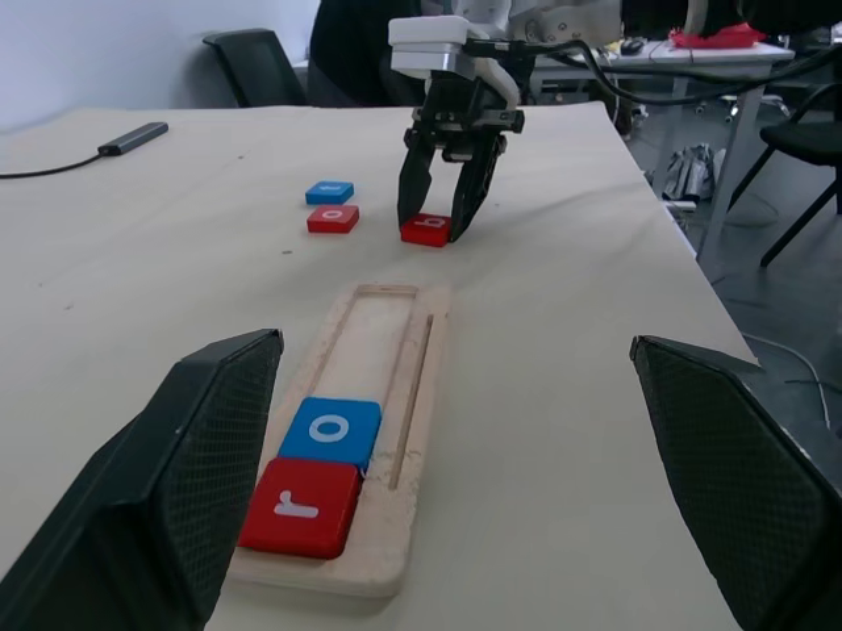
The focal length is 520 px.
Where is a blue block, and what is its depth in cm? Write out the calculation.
Pixel: (334, 430)
Endpoints: (292, 422), (375, 437)
Size in the image = sqrt((375 - 292)^2 + (437 - 422)^2) = 84 px
Physical size ≈ 3.3 cm
Depth = focal length * physical size / size in the image = 520 * 3.3 / 84 = 20.4 cm
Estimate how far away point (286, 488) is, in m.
0.170
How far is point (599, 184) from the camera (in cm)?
45.5
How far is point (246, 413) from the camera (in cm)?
8.4
